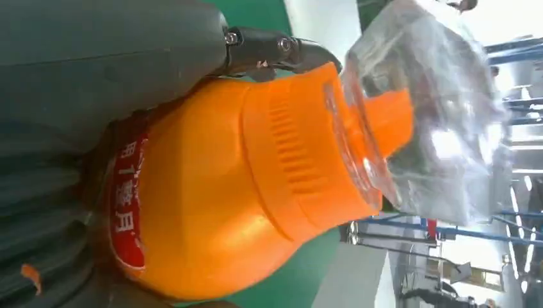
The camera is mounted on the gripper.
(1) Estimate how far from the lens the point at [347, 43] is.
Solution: 90.5 centimeters
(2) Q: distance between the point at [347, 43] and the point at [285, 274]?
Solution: 73.5 centimeters
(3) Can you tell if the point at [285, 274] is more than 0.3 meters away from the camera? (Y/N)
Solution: Y
